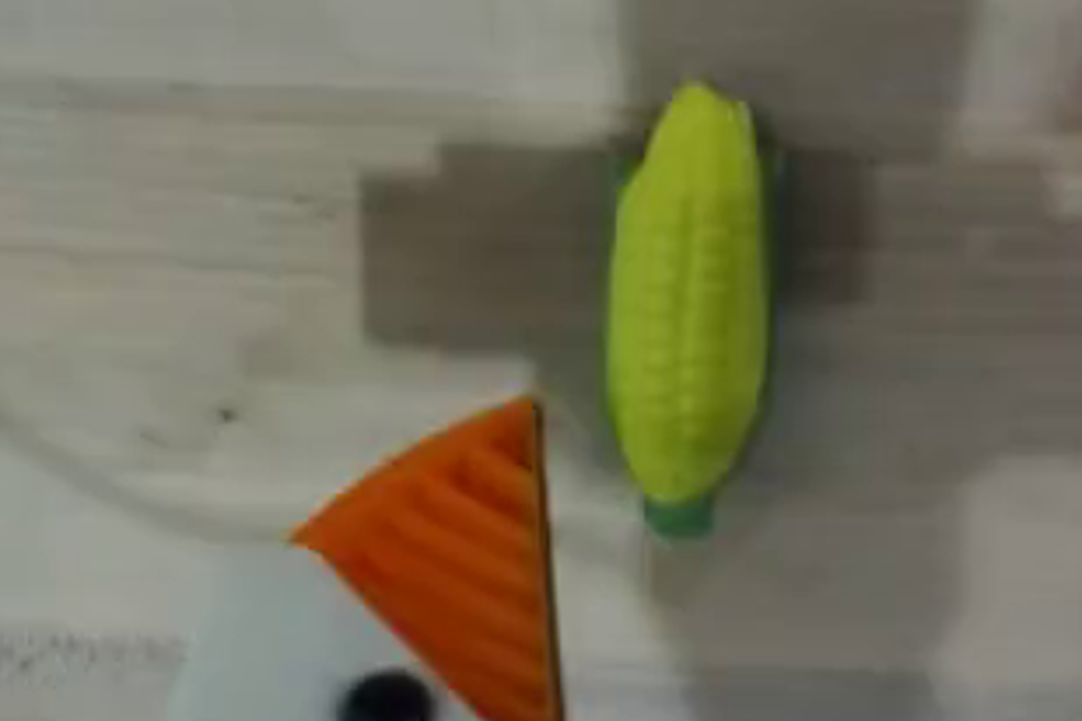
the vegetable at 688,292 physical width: 3.3 cm
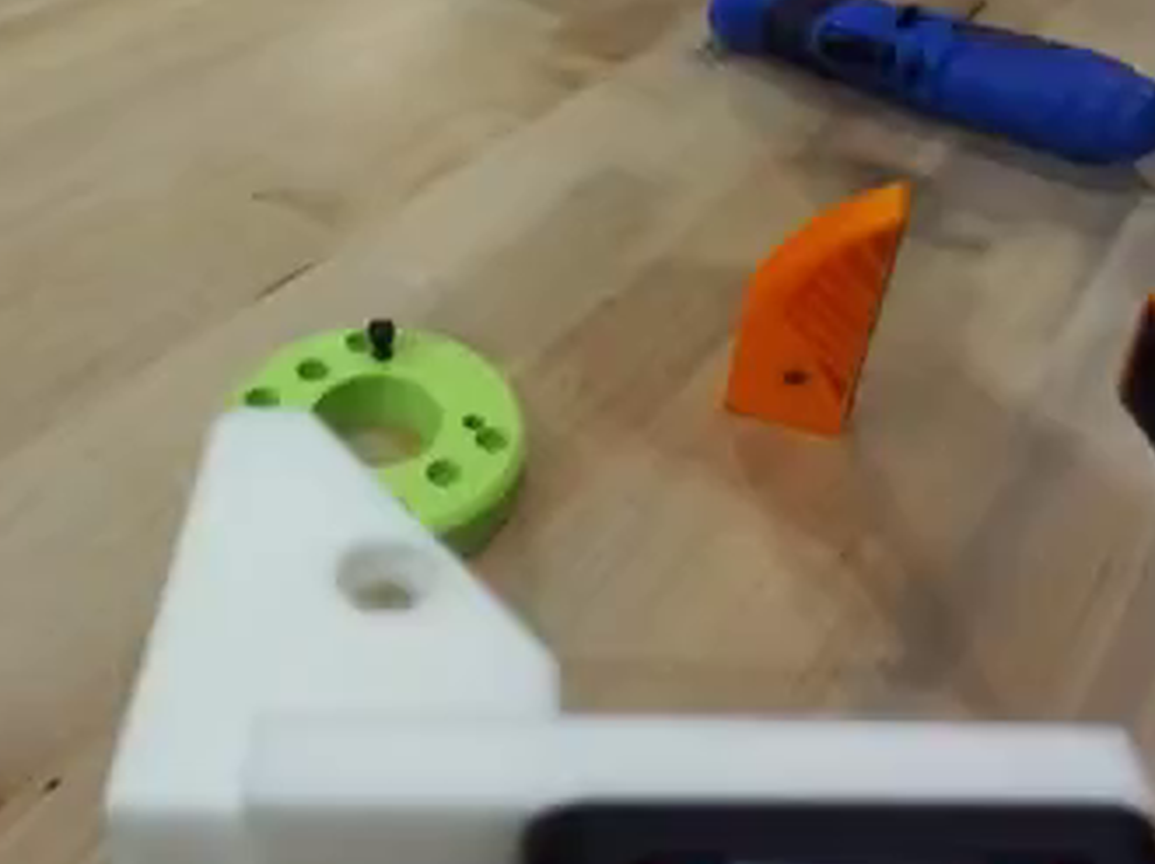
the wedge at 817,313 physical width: 3.9 cm
